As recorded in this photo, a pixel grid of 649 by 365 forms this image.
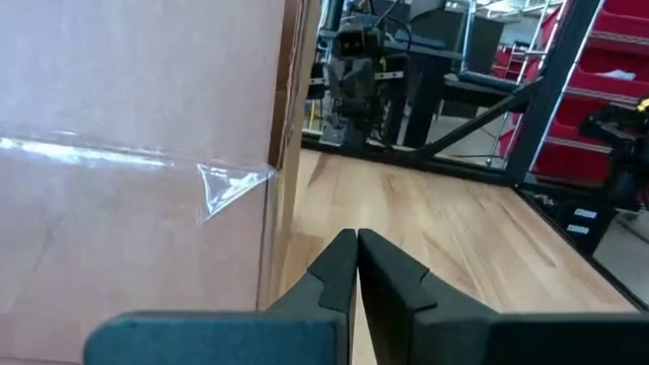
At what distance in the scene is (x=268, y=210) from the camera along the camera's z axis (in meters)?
0.173

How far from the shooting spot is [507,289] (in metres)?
0.350

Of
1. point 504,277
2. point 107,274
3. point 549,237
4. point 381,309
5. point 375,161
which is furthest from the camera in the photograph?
point 375,161

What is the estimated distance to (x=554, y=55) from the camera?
607 millimetres

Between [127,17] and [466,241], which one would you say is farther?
[466,241]

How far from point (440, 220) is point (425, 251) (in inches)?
3.73

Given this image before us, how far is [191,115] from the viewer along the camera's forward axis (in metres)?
0.156

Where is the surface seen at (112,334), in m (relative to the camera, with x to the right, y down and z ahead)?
(-0.023, 0.016, 0.035)

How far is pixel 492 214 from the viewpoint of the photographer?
51.1cm

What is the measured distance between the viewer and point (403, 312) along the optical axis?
6.3 cm

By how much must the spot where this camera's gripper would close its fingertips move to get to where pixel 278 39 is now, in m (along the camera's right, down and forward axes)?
(-0.032, -0.084, 0.034)

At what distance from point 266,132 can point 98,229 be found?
107mm

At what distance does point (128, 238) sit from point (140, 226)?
1.2 centimetres

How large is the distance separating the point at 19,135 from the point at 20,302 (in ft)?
0.346

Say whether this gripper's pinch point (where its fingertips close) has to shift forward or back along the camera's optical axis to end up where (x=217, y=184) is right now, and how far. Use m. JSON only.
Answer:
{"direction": "forward", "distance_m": 0.057}

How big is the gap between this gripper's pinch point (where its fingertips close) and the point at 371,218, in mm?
338

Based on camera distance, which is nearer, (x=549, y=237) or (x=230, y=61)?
(x=230, y=61)

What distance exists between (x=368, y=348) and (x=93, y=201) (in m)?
0.215

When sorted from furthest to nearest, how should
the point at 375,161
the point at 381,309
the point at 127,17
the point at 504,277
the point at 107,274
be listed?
1. the point at 375,161
2. the point at 504,277
3. the point at 107,274
4. the point at 127,17
5. the point at 381,309

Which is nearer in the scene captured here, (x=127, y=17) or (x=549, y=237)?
(x=127, y=17)

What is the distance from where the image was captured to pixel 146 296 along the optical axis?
0.639 ft

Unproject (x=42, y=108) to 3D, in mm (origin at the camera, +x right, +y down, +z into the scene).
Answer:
(-135, -37, 154)

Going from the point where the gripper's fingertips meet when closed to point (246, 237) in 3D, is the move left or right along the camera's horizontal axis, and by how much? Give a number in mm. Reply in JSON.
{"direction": "left", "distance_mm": 54}

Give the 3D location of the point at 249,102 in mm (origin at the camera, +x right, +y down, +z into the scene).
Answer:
(-36, -39, 154)

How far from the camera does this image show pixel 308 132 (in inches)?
26.85

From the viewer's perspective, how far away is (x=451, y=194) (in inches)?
22.09

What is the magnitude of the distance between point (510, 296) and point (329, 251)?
0.332m
